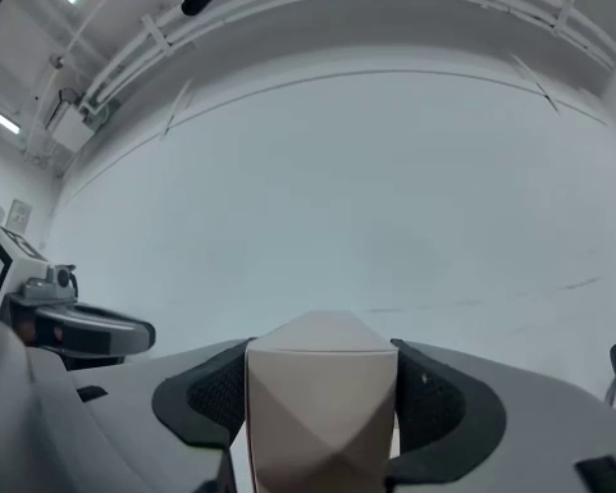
Query: Tell me the distance from the camera to the point at (309,115).
A) 75 cm
B) 48 cm
C) 118 cm
D) 185 cm
Result: A) 75 cm
Query: Measure the point at (324,209) to the point at (309,115), straight line.
A) 134 cm
B) 47 cm
C) 66 cm
D) 94 cm
Result: B) 47 cm
Query: Depth of the point at (258,95) from the viewer?
A) 57 cm
B) 88 cm
Result: B) 88 cm
Query: Which one is farther, camera-wise: the point at (250,127) or the point at (473,140)?
A) the point at (250,127)
B) the point at (473,140)
Result: A) the point at (250,127)
